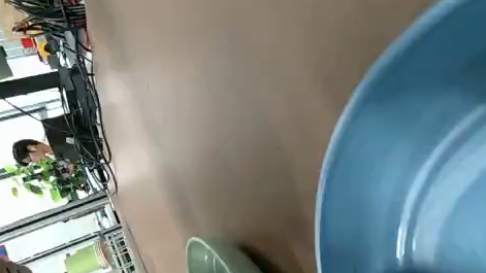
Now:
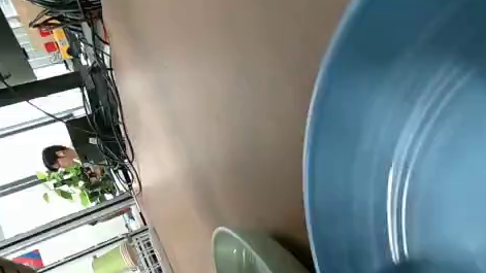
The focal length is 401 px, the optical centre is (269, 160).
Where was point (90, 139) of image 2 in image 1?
[67, 139]
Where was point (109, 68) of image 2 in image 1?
[90, 73]
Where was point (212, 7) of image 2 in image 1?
[190, 47]
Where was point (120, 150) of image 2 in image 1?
[96, 150]
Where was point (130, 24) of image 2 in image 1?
[114, 40]
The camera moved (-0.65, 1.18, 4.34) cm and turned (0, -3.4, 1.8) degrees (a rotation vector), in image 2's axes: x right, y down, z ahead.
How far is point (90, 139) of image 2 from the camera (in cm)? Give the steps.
Match in image 1: (67, 139)
Lens distortion: small
Without the rotation = (67, 139) rotated by (0, 3.4, -1.8) degrees = (95, 145)
Shift in y = 145 - 139 = 6 px, too small to triangulate
Depth: about 103.5 cm
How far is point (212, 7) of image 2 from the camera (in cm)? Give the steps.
Match in image 1: (190, 47)
Lens distortion: small
Without the rotation = (190, 47) rotated by (0, 3.4, -1.8) degrees = (211, 50)
Shift in y = 50 - 7 = 43 px
Pixels from centre = 50 - 160 = -110 px
Depth = (focal length * move down - pixels from centre * move ahead) / shift = (401 * 1.18 - (-110) * 4.34) / 43 = (473.18 - (-477.4)) / 43 = 950.58 / 43 = 22.1 cm
